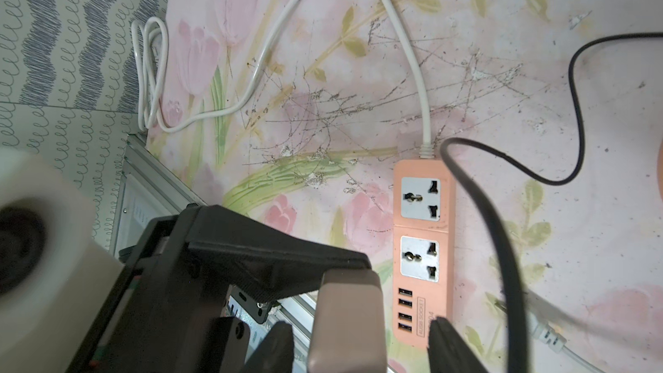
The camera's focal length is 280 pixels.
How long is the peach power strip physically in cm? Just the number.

15.7

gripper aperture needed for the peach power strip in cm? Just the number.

5.2

